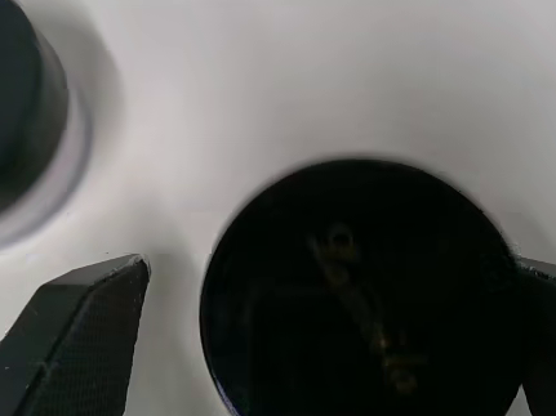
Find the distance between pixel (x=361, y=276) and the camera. about 82 millimetres
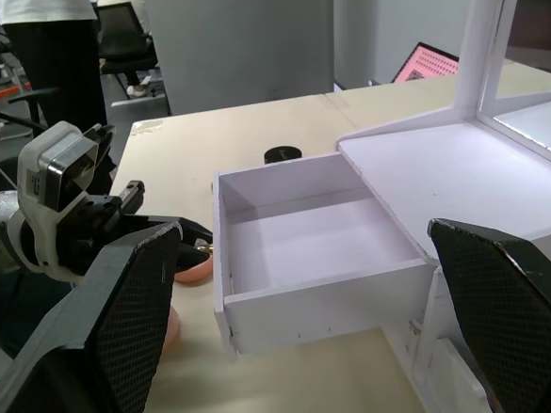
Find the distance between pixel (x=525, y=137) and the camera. about 276 millimetres
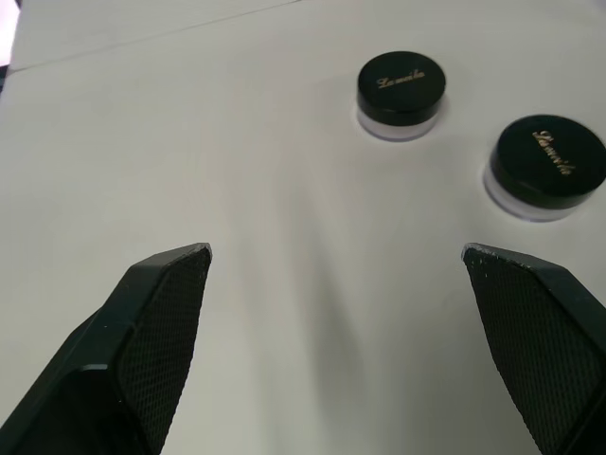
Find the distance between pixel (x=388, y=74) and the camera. about 221 millimetres
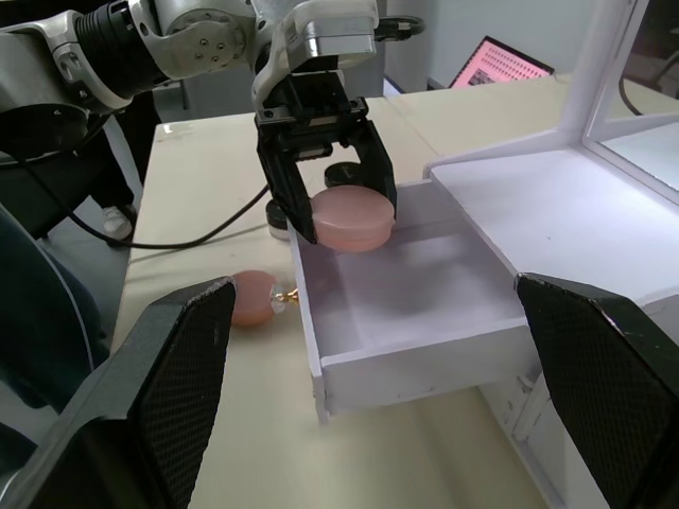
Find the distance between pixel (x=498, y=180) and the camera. about 295 millimetres
